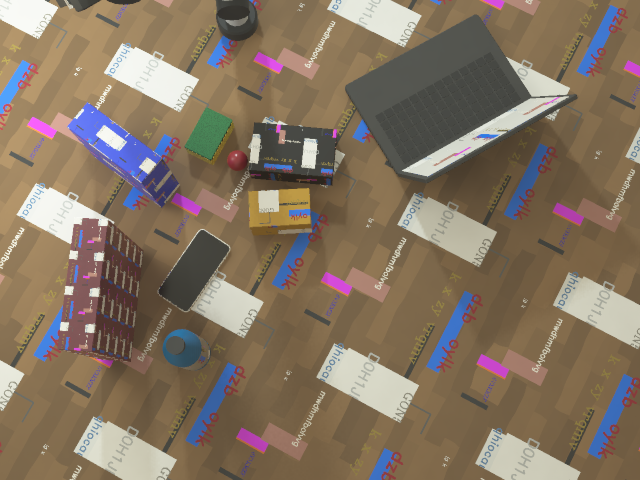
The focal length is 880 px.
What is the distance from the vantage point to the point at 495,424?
1611 millimetres

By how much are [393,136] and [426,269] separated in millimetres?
265

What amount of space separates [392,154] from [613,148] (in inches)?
16.90

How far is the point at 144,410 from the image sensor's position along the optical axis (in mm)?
1623

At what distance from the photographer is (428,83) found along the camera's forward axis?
1726 millimetres

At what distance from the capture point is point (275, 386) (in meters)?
1.628

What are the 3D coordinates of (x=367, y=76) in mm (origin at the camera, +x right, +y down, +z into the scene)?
(93, -321, 1730)

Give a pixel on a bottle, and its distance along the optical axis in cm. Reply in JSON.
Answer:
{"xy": [186, 350], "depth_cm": 146.7}

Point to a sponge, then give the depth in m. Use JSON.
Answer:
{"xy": [209, 136], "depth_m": 1.681}

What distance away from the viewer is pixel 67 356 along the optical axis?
1.643 m

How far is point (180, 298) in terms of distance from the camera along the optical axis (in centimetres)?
165.4

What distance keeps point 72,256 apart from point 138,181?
0.639 feet

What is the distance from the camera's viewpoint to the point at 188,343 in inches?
57.98

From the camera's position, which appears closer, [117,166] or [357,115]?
[117,166]

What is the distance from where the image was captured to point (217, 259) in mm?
1667

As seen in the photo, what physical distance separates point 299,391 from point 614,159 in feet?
2.462

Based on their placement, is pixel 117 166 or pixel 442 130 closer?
pixel 117 166

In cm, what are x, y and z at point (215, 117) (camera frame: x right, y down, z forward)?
(-20.0, -23.4, 168.9)

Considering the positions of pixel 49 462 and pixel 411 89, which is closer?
pixel 49 462
